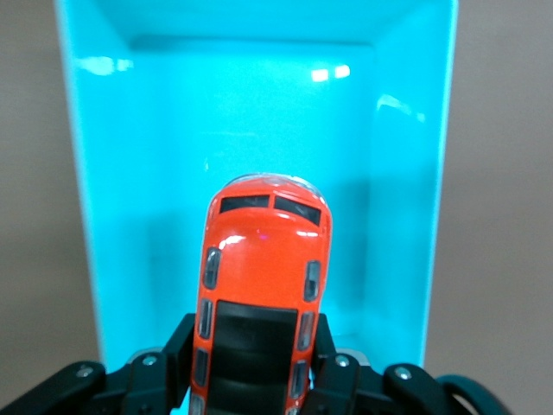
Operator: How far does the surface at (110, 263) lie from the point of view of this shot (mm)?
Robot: 255 mm.
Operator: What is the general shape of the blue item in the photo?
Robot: Rectangular
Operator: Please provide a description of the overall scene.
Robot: An orange-red toy vehicle with a black section on its roof is positioned between the black jaws of a gripper. Beneath it is a bright blue, rectangular container resting on a plain greyish-brown surface.
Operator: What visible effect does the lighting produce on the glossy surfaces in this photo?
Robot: Bright reflected highlights
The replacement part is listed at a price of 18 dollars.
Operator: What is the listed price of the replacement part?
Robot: 18 dollars
